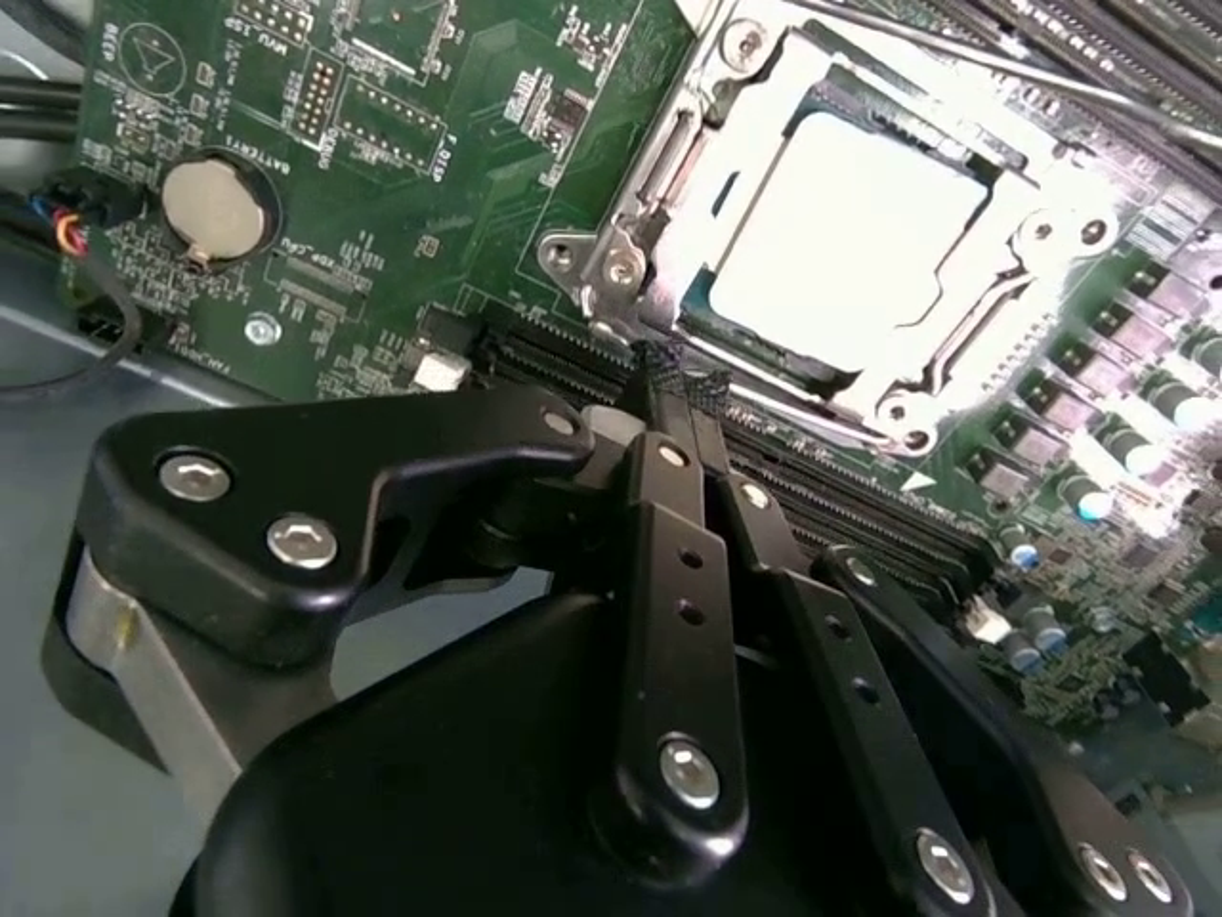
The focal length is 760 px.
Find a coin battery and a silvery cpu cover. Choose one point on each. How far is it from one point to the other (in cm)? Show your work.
Coin battery: at (205, 205), depth ≈ 15.0 cm
Silvery cpu cover: at (841, 234), depth ≈ 14.7 cm
Offset in the image plane ≈ 12.6 cm
Depth offset = 15.0 - 14.7 = 0.3 cm
Distance = sqrt(offset in the image plane^2 + depth offset^2) = sqrt(12.6^2 + 0.3^2) = 12.6 cm
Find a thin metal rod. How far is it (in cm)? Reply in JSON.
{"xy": [1056, 79], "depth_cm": 13.8}
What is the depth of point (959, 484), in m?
0.186
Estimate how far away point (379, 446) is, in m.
0.089
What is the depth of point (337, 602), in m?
0.070
